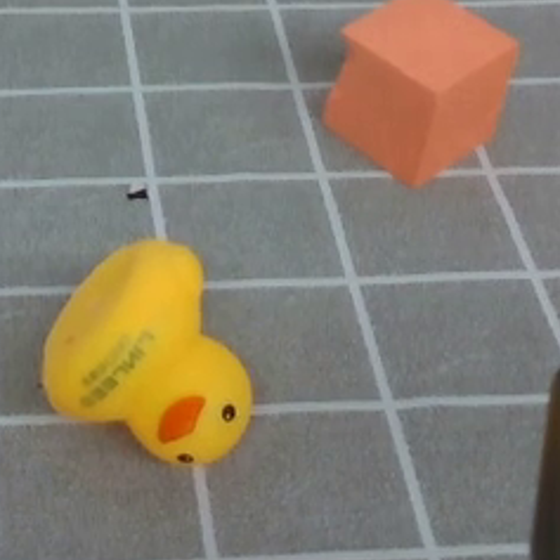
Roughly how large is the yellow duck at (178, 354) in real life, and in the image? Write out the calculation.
Physical span ~ 4.9 cm
Endpoints: (67, 304), (250, 387)
Span in the image = sqrt((250 - 67)**2 + (387 - 304)**2) = 201 px
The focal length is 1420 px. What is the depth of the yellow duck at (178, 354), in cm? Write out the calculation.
Depth = focal length * physical span / span in the image = 1420 * 4.9 / 201 = 34.6 cm
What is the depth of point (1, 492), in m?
0.336
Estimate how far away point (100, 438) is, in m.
0.349
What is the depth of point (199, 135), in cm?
43.7
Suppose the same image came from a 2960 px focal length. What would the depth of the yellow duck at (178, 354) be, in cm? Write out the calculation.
Depth = focal length * physical span / span in the image = 2960 * 4.9 / 201 = 72.2 cm
